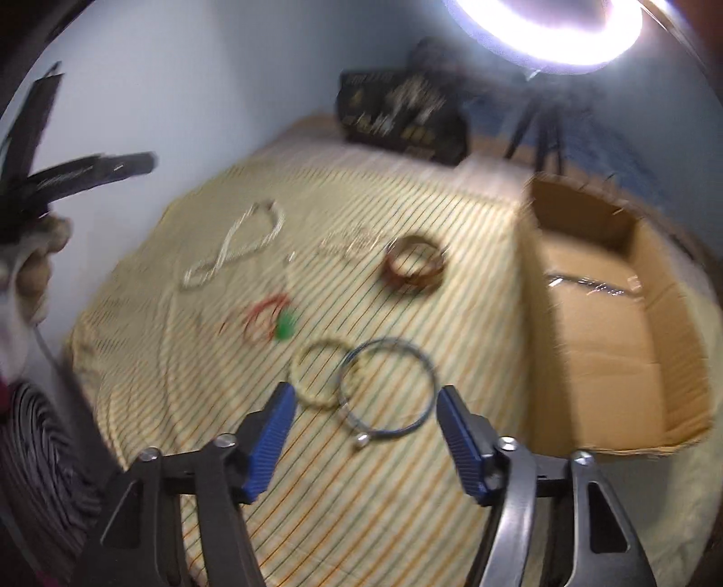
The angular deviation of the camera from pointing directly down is 39 degrees.
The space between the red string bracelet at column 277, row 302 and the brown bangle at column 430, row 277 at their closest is 8.6 cm.
